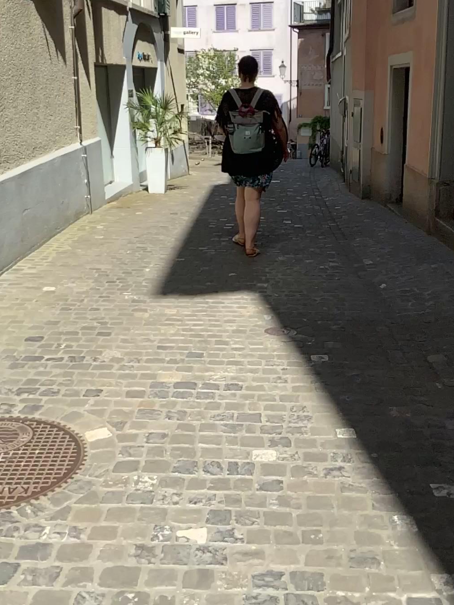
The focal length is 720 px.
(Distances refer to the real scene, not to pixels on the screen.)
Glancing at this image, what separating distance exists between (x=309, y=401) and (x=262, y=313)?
4.29 ft

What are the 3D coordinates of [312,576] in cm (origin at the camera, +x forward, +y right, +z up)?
(202, 24, -75)

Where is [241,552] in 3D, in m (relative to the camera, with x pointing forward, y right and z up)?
(2.12, 0.04, -0.72)

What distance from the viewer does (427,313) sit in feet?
14.3

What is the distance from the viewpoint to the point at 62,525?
7.36ft

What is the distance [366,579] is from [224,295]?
113 inches

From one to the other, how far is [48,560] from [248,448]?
2.88ft

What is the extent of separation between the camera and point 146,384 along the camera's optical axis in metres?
3.33

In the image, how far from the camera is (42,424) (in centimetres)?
292

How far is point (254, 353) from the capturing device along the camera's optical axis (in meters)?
3.73

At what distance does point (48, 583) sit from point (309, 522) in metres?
0.78

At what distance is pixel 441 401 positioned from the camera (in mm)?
3131

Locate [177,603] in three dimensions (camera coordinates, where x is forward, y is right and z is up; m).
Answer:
(1.92, -0.13, -0.77)

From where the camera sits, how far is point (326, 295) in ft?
15.8

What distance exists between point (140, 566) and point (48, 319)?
234cm

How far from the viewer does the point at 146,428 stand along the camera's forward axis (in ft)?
9.51

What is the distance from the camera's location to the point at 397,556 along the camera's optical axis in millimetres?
2107
